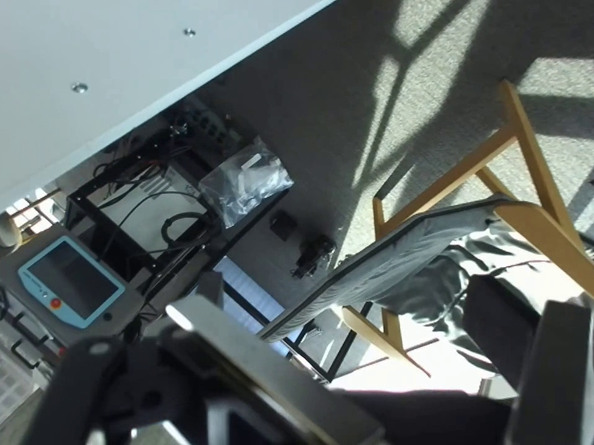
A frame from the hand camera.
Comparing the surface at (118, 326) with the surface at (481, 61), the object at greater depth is the surface at (118, 326).
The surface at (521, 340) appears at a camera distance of fourteen centimetres.
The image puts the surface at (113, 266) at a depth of two hundred four centimetres.
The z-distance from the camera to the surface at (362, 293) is one hundred forty-six centimetres.
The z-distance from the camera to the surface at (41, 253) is one hundred eighty-seven centimetres.
